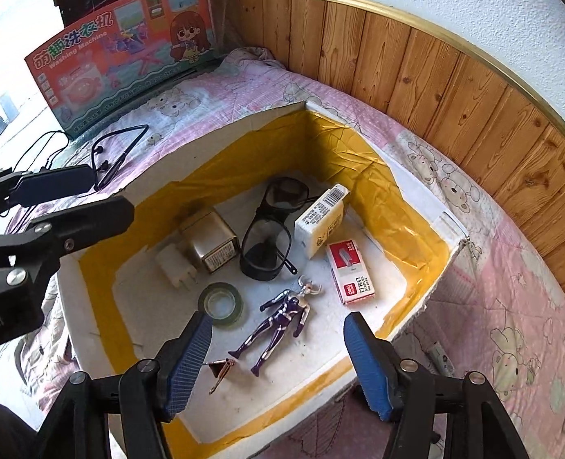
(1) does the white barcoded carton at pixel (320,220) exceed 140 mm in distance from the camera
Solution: Yep.
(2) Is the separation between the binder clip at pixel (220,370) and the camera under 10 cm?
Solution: Nope.
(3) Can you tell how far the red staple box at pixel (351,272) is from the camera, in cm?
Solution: Depth: 26.6 cm.
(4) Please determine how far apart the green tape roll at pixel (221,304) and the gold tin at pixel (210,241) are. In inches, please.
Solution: ~2.7 in
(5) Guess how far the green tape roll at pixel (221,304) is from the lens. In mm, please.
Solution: I'd say 255 mm.
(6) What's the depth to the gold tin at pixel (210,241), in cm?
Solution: Close to 24.6 cm.
